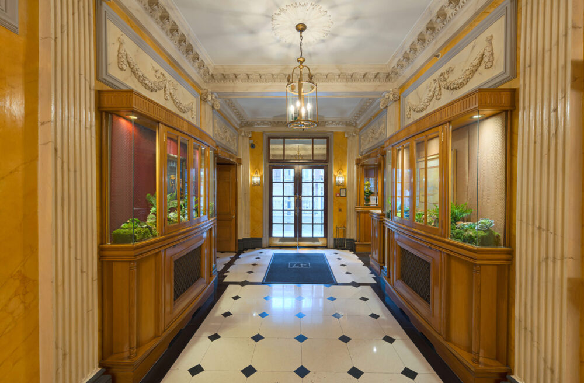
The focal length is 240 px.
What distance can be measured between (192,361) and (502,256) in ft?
10.2

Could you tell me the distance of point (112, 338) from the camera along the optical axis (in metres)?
2.12

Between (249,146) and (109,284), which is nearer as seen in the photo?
(109,284)

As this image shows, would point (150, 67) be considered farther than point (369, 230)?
No

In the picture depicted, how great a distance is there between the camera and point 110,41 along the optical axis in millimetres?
2178

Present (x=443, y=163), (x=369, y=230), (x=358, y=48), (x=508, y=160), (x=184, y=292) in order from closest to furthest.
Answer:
(x=508, y=160), (x=443, y=163), (x=184, y=292), (x=358, y=48), (x=369, y=230)

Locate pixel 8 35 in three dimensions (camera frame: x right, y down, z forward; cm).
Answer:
(-176, -97, 148)

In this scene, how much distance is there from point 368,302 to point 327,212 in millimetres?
3701

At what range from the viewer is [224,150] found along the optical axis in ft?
19.4

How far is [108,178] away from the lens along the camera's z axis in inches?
84.0

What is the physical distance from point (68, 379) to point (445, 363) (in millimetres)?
3310

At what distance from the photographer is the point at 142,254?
220 cm

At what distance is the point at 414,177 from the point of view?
3.03 metres

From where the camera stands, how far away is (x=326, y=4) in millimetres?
2811

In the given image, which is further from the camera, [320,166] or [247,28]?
[320,166]

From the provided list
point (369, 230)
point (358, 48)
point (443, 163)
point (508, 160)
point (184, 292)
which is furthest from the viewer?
point (369, 230)

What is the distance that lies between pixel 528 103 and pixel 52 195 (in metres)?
3.62

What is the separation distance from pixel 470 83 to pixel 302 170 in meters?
5.14

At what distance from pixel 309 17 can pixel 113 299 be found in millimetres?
3751

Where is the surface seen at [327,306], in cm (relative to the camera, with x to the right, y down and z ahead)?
(54, 177, 365)

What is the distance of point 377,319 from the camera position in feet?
10.8

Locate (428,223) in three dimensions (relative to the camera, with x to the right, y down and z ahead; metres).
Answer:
(1.60, 0.38, 2.77)

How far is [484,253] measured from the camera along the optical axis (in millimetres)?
2055
